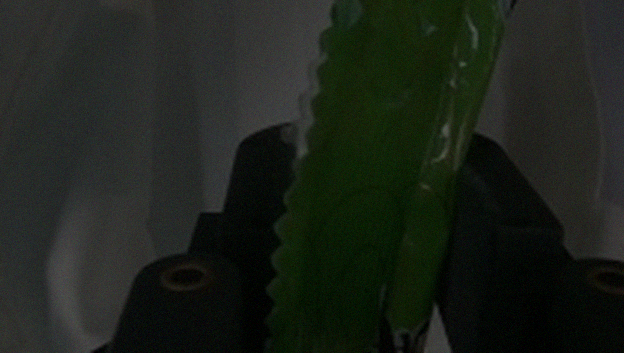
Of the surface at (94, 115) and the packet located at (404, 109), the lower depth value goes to the packet located at (404, 109).
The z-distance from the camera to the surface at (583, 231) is 18.9 cm.
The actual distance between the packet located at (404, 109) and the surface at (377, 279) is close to 2.5 cm.
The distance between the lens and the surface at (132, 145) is 25.8 cm.
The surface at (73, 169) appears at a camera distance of 23.5 cm.
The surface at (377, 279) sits 9.3 cm from the camera.
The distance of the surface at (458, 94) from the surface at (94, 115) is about 19.2 cm.
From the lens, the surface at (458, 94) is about 9.2 cm away.
